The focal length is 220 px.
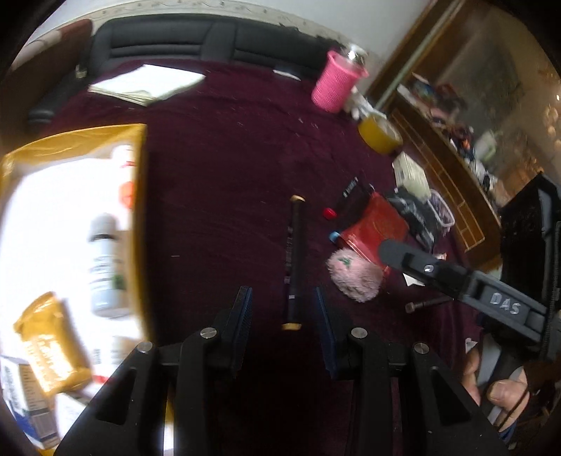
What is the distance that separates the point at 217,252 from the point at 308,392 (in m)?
0.150

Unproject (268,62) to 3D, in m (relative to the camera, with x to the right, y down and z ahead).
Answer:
(-0.073, -1.067, 0.987)

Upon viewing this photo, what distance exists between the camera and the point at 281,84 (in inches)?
17.35

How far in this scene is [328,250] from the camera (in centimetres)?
23.5

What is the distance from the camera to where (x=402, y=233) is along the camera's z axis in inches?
10.77

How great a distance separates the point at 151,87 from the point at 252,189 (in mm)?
294

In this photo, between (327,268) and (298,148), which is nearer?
(327,268)

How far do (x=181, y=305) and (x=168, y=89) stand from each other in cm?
35.8

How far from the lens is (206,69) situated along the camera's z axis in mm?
368

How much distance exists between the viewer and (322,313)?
0.094 m

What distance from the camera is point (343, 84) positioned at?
1.225 feet

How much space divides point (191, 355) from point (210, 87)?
44.0 cm

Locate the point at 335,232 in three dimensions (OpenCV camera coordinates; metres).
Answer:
(0.061, -0.007, 0.238)

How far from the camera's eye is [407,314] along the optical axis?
0.763 ft

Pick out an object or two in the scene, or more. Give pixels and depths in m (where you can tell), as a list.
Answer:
- yellow-rimmed white tray [137,208]: 0.145 m
- pink cup [336,86]: 0.383 m
- grey bottle [105,267]: 0.111 m
- yellow tape roll [380,135]: 0.407 m
- yellow packet [45,346]
- orange-capped tube [126,182]: 0.155 m

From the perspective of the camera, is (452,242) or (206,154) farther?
(452,242)

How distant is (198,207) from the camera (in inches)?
7.94

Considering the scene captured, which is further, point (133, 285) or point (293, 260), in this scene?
point (293, 260)
